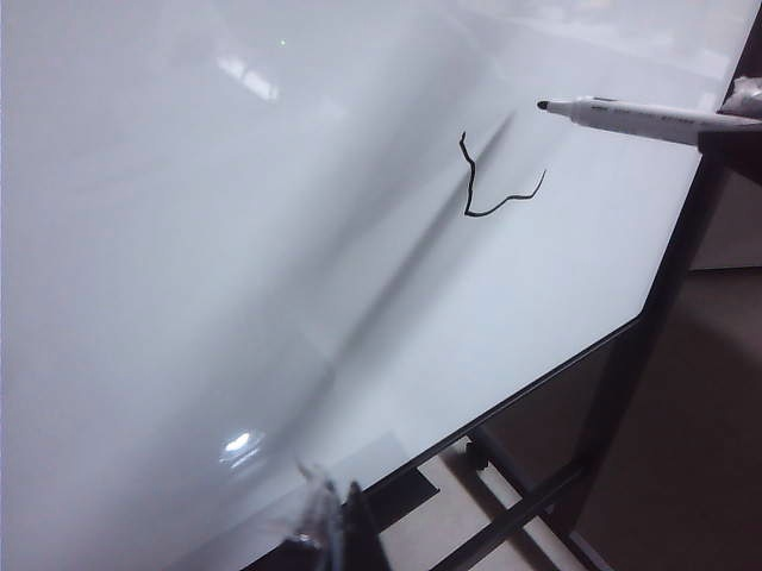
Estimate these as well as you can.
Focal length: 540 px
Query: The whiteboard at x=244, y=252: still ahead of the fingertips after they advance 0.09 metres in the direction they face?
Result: yes
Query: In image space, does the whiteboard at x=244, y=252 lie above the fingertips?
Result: yes
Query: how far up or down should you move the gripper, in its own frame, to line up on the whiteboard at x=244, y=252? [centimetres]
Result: down 3.1 centimetres
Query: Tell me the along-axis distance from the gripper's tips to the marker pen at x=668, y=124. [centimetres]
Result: 18.9 centimetres
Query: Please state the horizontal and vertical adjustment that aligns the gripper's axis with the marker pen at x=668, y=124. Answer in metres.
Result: right 0.134 metres, then up 0.024 metres
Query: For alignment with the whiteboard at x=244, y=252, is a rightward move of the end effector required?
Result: no
